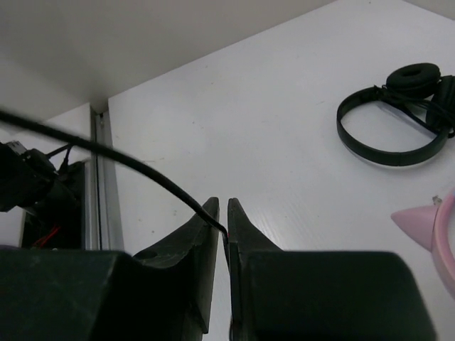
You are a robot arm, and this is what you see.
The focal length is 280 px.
The left/right displacement of the headphones at x=414, y=82 relative to the tool tip is 10.1 in right.
Measured along the approach axis, the fingertips are short of the headphones at x=414, y=82 by 10.2 in.
